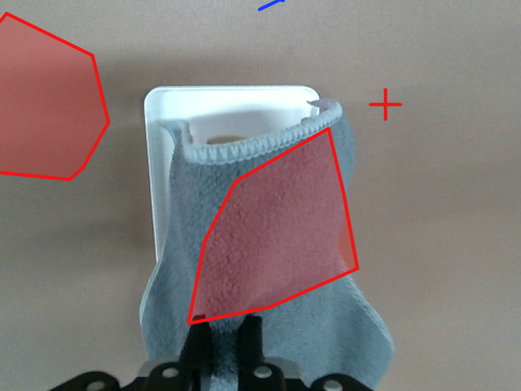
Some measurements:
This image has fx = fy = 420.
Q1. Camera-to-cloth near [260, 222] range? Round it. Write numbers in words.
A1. fourteen centimetres

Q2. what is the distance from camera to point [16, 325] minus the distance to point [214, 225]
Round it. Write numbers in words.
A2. fourteen centimetres

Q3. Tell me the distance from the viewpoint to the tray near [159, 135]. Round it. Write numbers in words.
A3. twenty-four centimetres

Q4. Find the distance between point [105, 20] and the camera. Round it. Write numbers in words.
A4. twenty-two centimetres

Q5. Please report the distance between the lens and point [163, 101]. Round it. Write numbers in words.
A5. twenty-four centimetres

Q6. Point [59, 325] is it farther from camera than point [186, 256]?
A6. yep

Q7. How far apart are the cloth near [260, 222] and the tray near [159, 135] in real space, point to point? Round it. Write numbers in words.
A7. thirteen centimetres

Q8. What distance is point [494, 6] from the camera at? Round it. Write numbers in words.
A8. twenty-six centimetres

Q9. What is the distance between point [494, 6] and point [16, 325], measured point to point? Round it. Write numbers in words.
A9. thirty-eight centimetres

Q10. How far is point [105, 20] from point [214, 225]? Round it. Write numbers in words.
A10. fifteen centimetres

